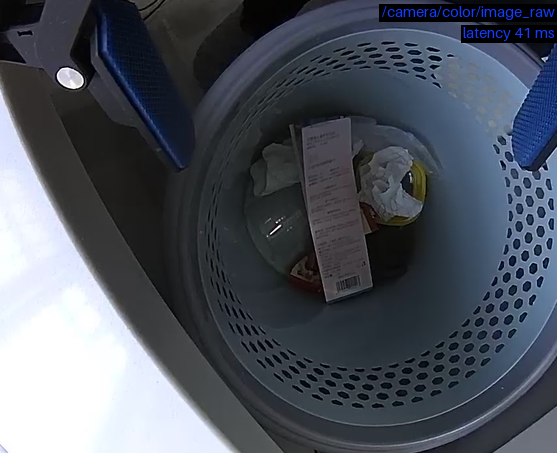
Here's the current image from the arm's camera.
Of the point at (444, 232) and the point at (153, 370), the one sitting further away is the point at (444, 232).
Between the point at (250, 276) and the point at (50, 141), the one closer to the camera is the point at (50, 141).
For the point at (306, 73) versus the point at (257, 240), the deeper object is the point at (257, 240).
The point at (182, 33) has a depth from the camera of 813 millimetres.
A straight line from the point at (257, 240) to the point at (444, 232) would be 189 millimetres long.
